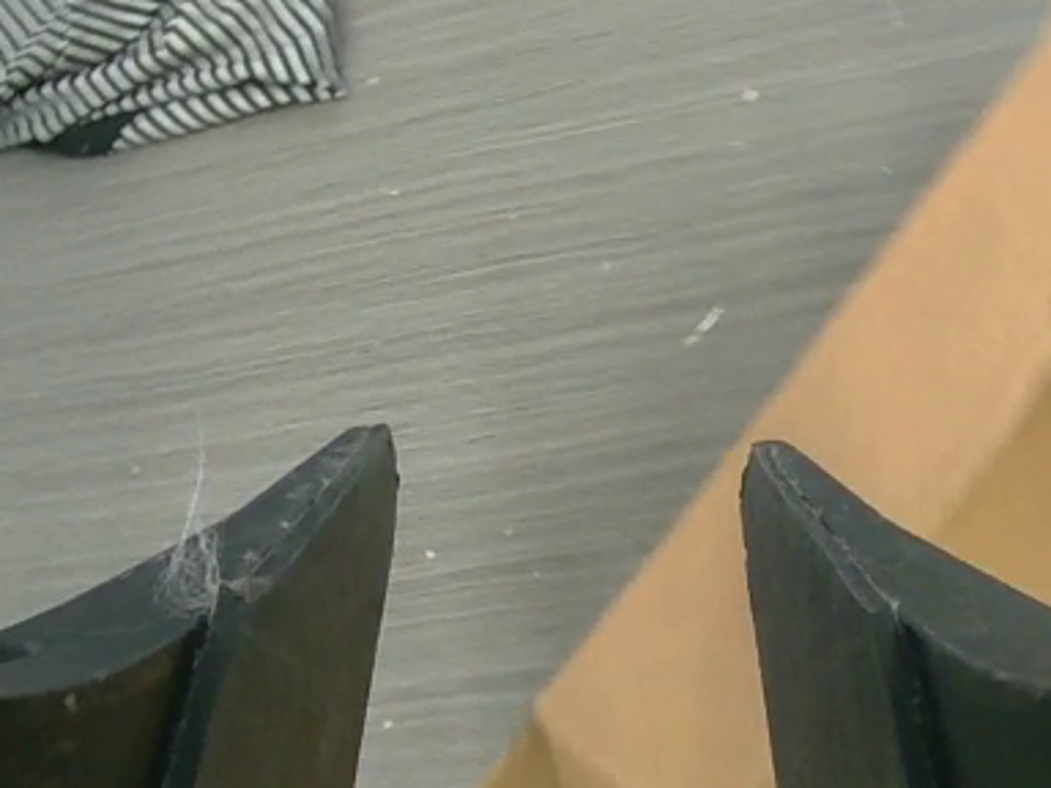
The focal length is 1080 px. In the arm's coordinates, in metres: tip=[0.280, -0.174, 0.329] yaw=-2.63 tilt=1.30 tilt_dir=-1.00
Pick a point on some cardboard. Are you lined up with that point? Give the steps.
Cardboard: at (1024, 381)
Spot straight below the gripper: (647, 590)
Gap right in the picture ≈ 0.091 m
Gap up in the picture ≈ 0.045 m
Picture right, in the arm's axes = (cos(yaw), sin(yaw)) = (cos(-2.63), sin(-2.63)) = (-0.872, -0.490)
Picture up, in the arm's axes = (-sin(yaw), cos(yaw)) = (0.490, -0.872)
Move = gap right × picture right + gap up × picture up = 0.091 × (-0.872, -0.490) + 0.045 × (0.490, -0.872) = (-0.057, -0.084) m
Target = tip + move = (0.280, -0.174) + (-0.057, -0.084) = (0.223, -0.258) m
Distance to move = √((-0.057)² + (-0.084)²) = 0.102 m
Lined up (within 0.02 m)? 0.102 ≥ 0.02, so no
